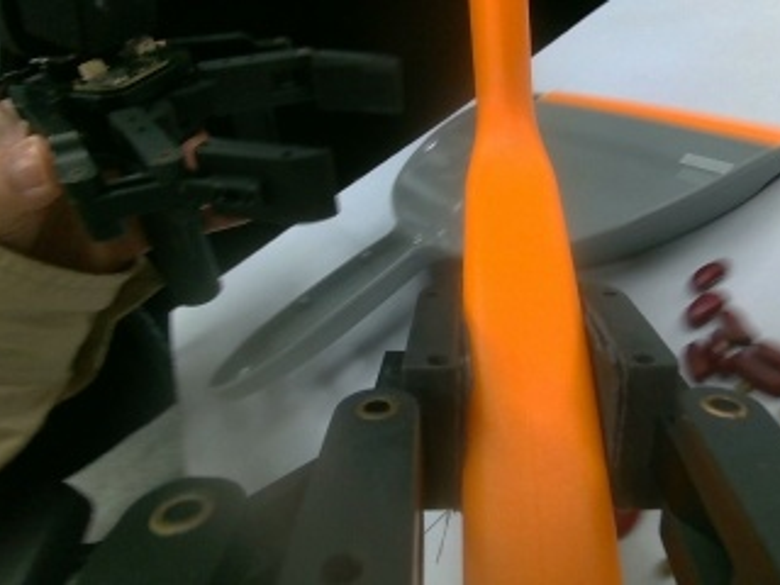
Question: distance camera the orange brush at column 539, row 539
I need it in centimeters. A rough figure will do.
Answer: 7 cm.

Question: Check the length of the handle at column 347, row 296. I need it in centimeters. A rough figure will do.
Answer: 10 cm.

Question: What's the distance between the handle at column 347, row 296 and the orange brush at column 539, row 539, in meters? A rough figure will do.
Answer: 0.17 m.

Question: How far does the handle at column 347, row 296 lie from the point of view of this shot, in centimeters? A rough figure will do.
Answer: 22 cm.

